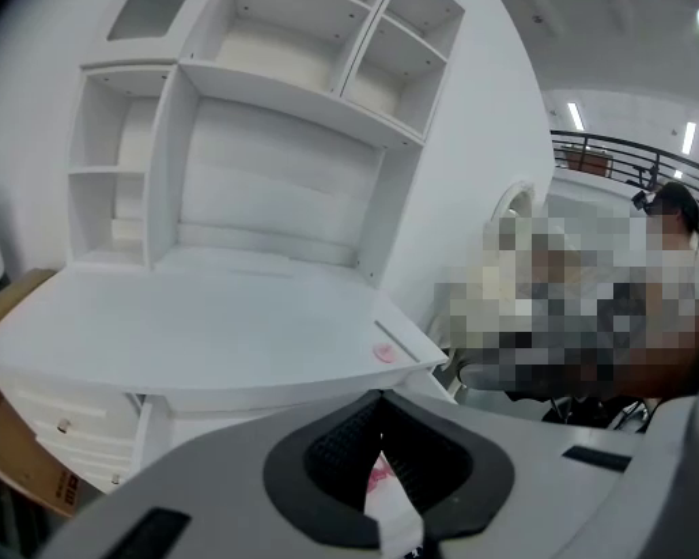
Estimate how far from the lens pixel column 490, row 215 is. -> Approximately 116.0 cm
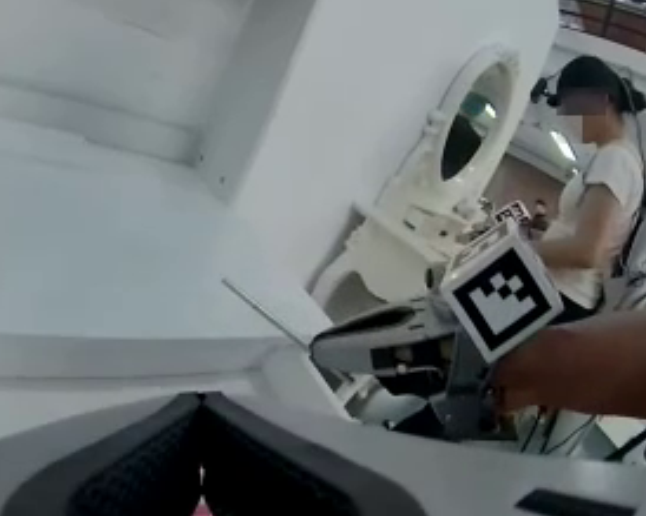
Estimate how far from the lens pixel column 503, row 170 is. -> Approximately 575.7 cm
